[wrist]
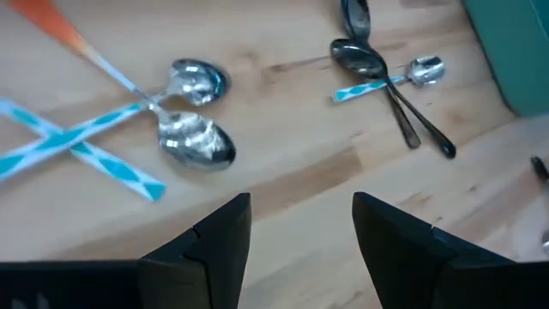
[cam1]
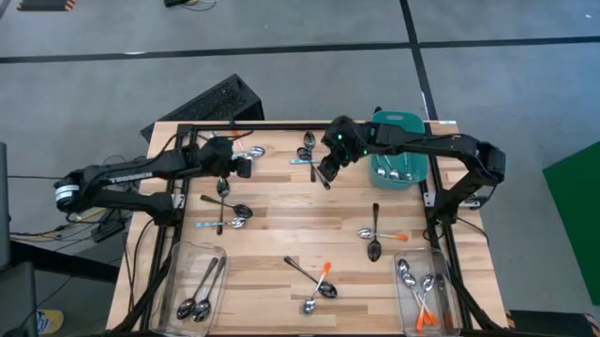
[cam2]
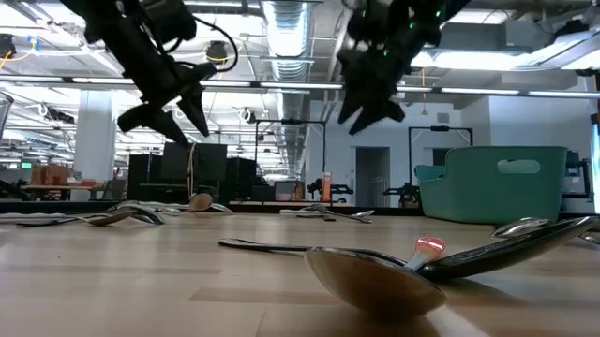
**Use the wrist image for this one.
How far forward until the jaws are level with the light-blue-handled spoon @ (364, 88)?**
That'd be 21 centimetres.

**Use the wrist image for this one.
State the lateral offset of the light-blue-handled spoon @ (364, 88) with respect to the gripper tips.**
Close to 8 centimetres right.

